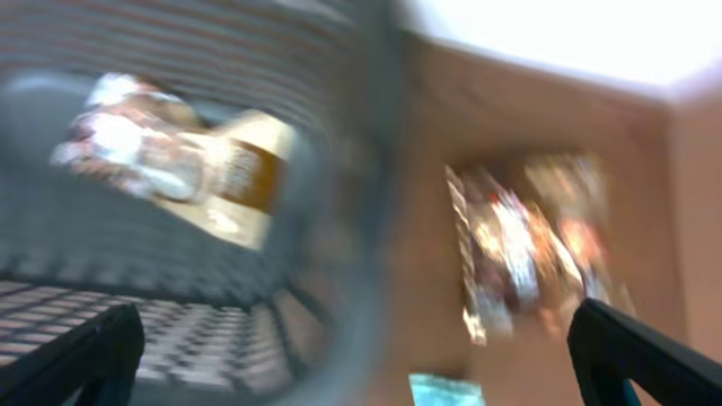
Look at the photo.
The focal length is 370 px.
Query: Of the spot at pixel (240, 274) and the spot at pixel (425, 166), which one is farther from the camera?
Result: the spot at pixel (425, 166)
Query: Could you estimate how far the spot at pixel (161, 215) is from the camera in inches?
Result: 16.2 in
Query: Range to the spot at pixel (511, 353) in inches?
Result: 19.9 in
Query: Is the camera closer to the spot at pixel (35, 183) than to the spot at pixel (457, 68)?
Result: yes
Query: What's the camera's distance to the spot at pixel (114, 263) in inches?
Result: 15.7 in
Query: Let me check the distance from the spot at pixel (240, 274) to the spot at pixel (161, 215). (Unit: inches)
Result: 4.4 in
